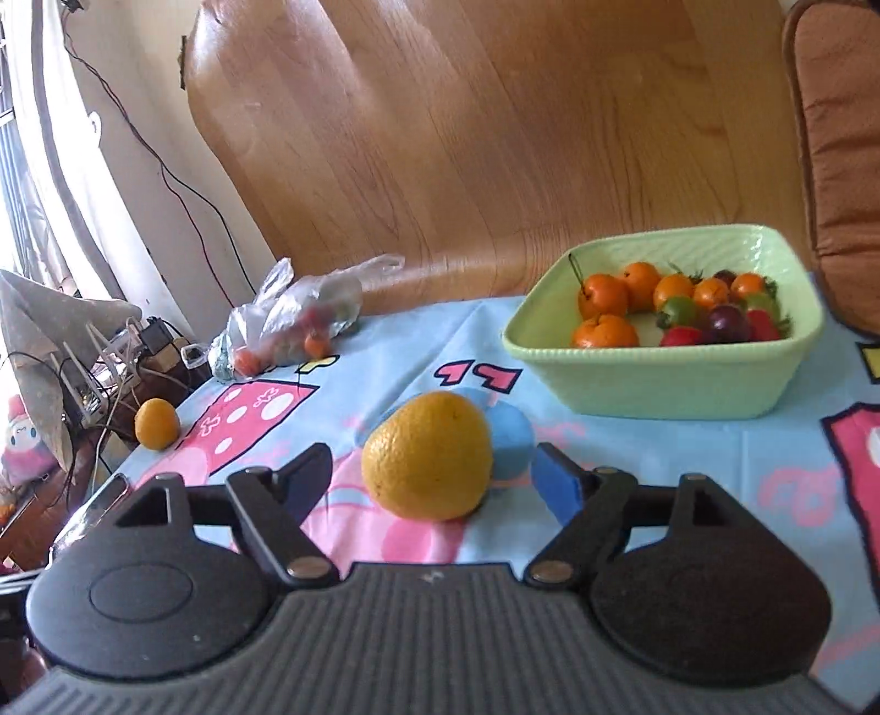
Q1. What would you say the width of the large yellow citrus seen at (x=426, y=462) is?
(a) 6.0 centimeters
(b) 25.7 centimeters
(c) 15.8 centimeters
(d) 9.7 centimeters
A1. (a)

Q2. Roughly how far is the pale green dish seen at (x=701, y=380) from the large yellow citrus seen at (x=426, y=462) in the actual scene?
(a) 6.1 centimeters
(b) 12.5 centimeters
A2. (b)

